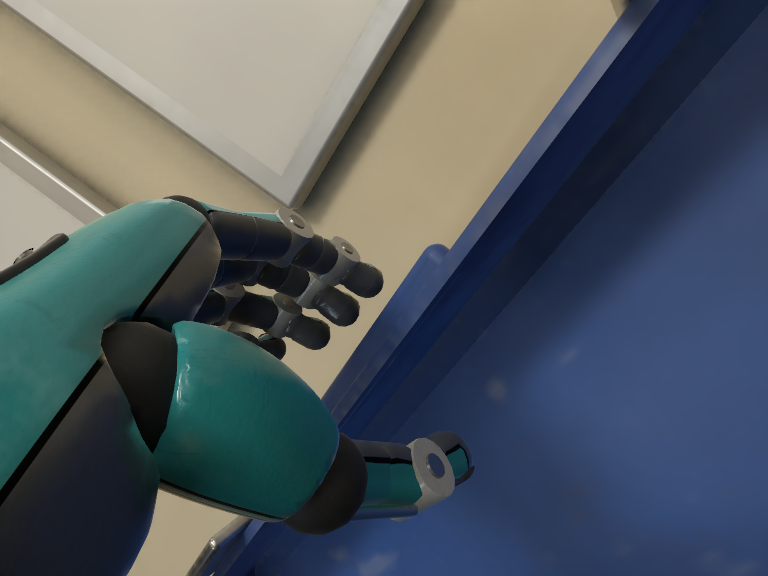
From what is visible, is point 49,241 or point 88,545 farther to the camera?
point 49,241

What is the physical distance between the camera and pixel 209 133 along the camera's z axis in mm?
234

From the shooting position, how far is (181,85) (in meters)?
0.232

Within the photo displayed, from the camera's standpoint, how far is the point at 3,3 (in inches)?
9.59

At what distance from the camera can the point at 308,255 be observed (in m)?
0.114

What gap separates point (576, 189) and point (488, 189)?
9.5 centimetres

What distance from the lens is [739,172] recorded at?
118 mm

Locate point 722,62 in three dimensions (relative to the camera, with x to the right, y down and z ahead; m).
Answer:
(0.082, -0.055, 0.115)

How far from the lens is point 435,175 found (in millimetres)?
231

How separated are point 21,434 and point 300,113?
0.205 m

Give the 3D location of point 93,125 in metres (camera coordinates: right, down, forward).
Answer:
(-0.161, -0.090, 0.263)

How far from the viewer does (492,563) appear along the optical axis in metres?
0.179

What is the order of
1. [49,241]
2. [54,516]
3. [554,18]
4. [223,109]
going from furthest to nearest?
[223,109], [554,18], [49,241], [54,516]

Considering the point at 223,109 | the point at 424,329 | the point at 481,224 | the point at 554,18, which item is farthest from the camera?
the point at 223,109

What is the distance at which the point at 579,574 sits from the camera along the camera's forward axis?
0.161 meters

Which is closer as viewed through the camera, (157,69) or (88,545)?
(88,545)

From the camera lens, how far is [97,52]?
0.780ft

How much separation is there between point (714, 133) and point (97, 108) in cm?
28.5

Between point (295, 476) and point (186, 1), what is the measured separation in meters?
0.242

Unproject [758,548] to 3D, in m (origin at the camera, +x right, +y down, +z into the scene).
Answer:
(0.104, 0.072, 0.132)

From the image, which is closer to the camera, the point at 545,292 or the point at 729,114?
the point at 729,114

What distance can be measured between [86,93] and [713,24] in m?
0.286

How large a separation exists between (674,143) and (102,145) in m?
0.274
